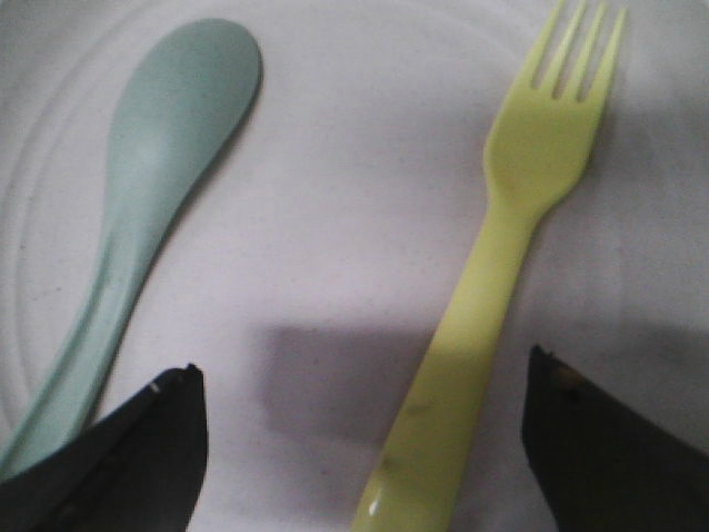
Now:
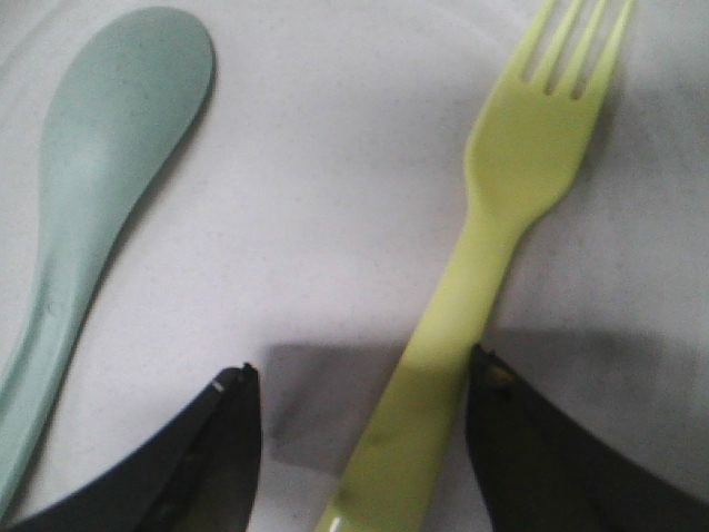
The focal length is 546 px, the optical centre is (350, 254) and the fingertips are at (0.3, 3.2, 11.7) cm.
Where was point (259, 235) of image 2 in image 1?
[297, 220]
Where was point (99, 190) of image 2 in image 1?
[158, 178]
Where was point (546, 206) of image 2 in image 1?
[558, 197]
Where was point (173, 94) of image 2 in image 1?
[226, 94]
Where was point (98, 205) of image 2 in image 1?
[157, 191]
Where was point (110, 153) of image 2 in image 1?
[170, 145]
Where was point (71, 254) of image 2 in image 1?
[131, 234]
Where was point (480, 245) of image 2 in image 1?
[500, 231]
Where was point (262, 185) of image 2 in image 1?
[301, 175]
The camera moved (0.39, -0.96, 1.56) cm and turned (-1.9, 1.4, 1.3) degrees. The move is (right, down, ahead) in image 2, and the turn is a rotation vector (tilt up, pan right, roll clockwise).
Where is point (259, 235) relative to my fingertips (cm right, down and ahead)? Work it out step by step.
In image 1: (297, 220)
Lens distortion: small
Corrected for the turn = (297, 220) rotated by (1.9, -1.4, -1.3) degrees = (282, 203)
Shift in y = 203 - 235 = -32 px
Pixels from centre = 203 - 254 = -51 px
Depth = (focal length * move down - pixels from centre * move ahead) / shift = (546 * (-0.96) - (-51) * 1.56) / (-32) = (-524.16 - (-79.56)) / (-32) = -444.6 / (-32) = 13.9 cm
Right of the camera = (x - centre x) * depth / focal length = (259 - 350) * 13.9 / 546 = -2.3 cm
Down from the camera = (y - centre y) * depth / focal length = (235 - 254) * 13.9 / 546 = -0.5 cm
Offset = (right, down, depth) - fingertips = (-2.3, -0.5, 13.9) - (0.3, 3.2, 11.7) = (-2.6, -3.7, 2.2) cm
Between the fingers? no
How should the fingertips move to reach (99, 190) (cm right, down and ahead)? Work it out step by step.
In image 1: (158, 178)
Lens distortion: small
Corrected for the turn = (158, 178) rotated by (1.9, -1.4, -1.3) degrees = (140, 163)
Shift in x = 140 - 99 = 41 px
Pixels from centre = 140 - 350 = -210 px
Depth = (focal length * move right - pixels from centre * move ahead) / shift = (546 * 0.39 - (-210) * 1.56) / 41 = (212.94 - (-327.6)) / 41 = 540.54 / 41 = 13.2 cm
Right of the camera = (x - centre x) * depth / focal length = (99 - 350) * 13.2 / 546 = -6.1 cm
Down from the camera = (y - centre y) * depth / focal length = (190 - 254) * 13.2 / 546 = -1.5 cm
Offset = (right, down, depth) - fingertips = (-6.1, -1.5, 13.2) - (0.3, 3.2, 11.7) = (-6.4, -4.7, 1.5) cm
Between the fingers? no
